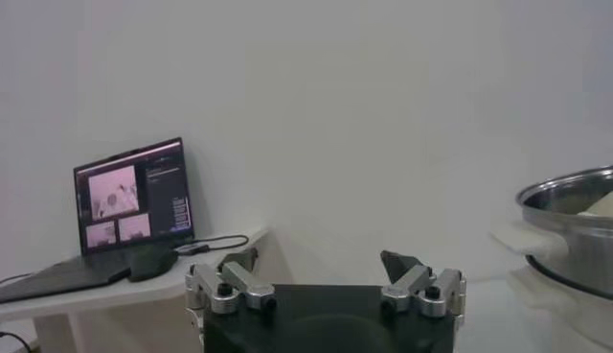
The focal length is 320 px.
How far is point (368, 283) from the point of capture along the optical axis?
716mm

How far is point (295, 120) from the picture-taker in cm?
73.5

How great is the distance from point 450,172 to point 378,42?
0.315 m

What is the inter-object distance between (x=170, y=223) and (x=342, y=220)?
0.434 m

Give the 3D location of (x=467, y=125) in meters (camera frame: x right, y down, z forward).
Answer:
(0.328, -0.108, 0.644)

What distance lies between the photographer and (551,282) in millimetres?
333

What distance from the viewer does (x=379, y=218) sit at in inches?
27.61

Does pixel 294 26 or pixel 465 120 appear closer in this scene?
pixel 465 120

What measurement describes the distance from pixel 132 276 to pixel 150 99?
513mm

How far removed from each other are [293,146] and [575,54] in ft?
1.904

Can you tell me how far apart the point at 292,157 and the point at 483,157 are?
0.408m

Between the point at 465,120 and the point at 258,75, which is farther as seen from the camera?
the point at 258,75

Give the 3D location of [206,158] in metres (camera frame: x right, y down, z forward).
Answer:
(-0.259, -0.048, 0.801)

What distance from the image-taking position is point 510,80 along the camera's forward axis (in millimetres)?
618

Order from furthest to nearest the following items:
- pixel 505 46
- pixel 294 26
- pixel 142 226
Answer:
pixel 142 226
pixel 294 26
pixel 505 46

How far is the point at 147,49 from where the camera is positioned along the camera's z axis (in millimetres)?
826

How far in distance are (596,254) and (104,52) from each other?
1.086 m

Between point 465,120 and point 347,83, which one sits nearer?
point 465,120

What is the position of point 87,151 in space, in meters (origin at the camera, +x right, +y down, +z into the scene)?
(-0.634, -0.077, 0.898)

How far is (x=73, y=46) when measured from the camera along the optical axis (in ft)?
2.906

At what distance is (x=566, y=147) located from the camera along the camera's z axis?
1.974 ft

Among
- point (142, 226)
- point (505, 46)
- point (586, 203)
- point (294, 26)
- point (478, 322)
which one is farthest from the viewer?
point (142, 226)

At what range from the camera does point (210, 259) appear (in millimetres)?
558
